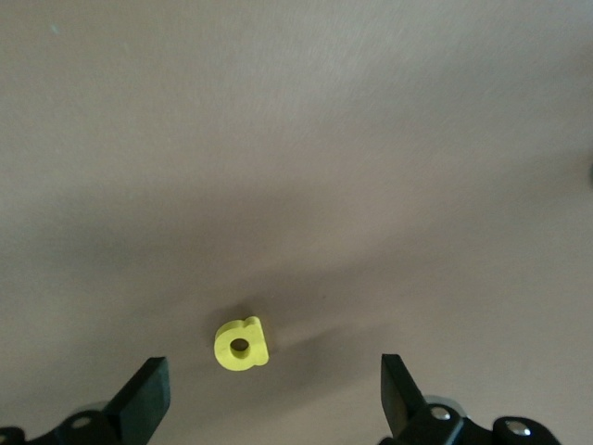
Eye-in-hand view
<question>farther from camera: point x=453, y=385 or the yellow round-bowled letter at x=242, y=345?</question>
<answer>point x=453, y=385</answer>
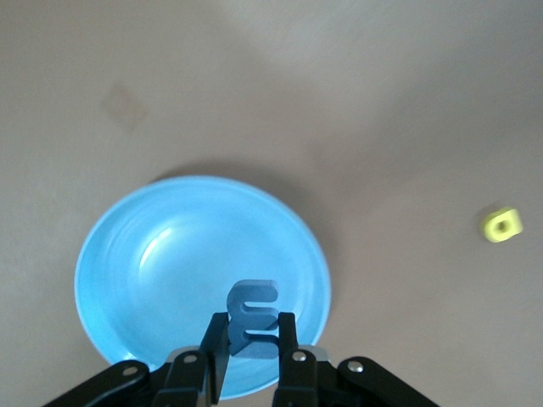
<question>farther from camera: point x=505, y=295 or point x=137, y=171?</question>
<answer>point x=505, y=295</answer>
